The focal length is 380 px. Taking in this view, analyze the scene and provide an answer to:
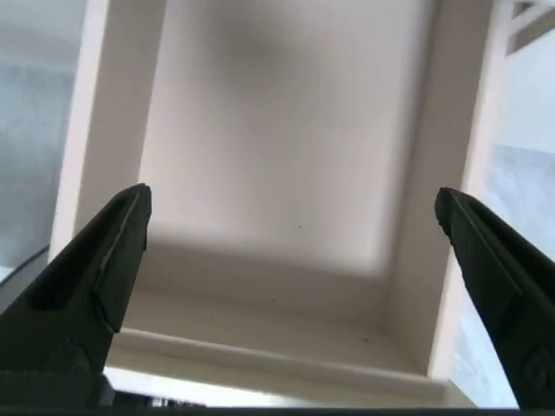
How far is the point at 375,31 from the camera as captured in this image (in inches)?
18.49

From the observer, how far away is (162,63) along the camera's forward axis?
1.468 ft

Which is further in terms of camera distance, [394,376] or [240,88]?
[240,88]

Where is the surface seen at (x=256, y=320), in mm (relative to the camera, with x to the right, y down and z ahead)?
(-23, 122, 408)

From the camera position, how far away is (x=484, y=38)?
1.071ft

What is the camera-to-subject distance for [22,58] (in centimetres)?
67.2

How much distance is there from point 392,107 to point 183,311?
0.342 metres

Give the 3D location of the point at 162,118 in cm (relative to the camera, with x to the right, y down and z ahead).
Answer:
(-13.9, -10.8, 45.2)

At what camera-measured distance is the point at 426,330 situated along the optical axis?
34.7 centimetres

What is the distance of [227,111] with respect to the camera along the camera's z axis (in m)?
0.462

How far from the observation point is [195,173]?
0.459 meters

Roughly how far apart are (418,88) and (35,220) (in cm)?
82.7

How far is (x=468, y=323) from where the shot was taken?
83.4 cm

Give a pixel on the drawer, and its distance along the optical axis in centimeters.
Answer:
(283, 138), 46.6 centimeters

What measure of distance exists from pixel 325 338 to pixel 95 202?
0.261 meters

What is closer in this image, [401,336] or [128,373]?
[128,373]

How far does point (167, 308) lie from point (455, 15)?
420mm

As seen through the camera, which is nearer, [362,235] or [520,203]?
[362,235]
